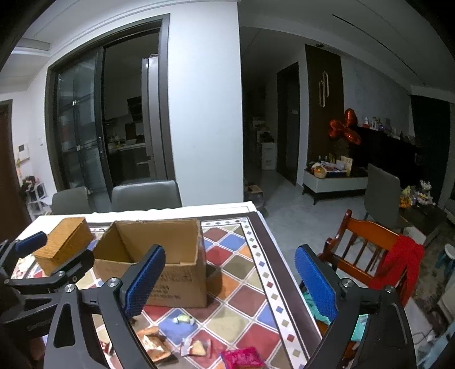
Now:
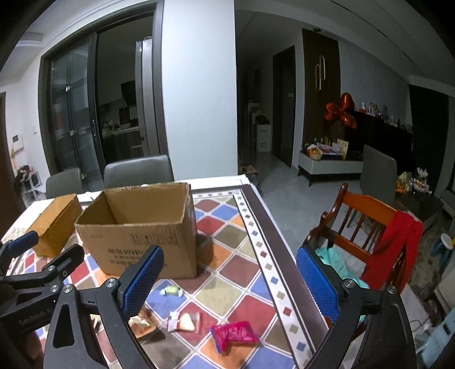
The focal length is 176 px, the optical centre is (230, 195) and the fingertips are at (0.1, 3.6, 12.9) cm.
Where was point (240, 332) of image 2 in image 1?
[247, 357]
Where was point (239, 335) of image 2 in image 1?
[247, 360]
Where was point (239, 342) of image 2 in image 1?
[247, 366]
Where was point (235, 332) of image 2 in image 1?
[244, 358]
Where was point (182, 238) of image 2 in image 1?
[195, 276]
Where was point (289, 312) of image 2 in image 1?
[292, 338]
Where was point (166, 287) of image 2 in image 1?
[178, 316]
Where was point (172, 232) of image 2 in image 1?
[186, 271]
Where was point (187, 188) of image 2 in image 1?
[198, 225]
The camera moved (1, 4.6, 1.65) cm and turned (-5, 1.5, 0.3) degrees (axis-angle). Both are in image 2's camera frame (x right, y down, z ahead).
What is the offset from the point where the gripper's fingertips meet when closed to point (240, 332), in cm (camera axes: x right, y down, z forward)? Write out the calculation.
In image 1: (247, 357)
Lens distortion: too large to triangulate
Depth by eye ≈ 19.7 cm
Right of the camera ≈ 1.4 cm
Down from the camera ≈ 19.8 cm
Offset = (right, down, depth) − fingertips = (1.4, 19.8, 19.7) − (0.1, 3.6, 12.9) = (1.3, 16.2, 6.8) cm
Is that point where the fingertips would close? no
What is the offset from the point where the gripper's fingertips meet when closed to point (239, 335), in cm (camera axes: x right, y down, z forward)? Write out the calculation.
In image 1: (247, 360)
Lens distortion: too large to triangulate
Depth by eye ≈ 19.2 cm
Right of the camera ≈ 1.3 cm
Down from the camera ≈ 20.0 cm
Offset = (right, down, depth) − fingertips = (1.3, 20.0, 19.2) − (0.1, 3.6, 12.9) = (1.2, 16.4, 6.3) cm
Is that point where the fingertips would close? no
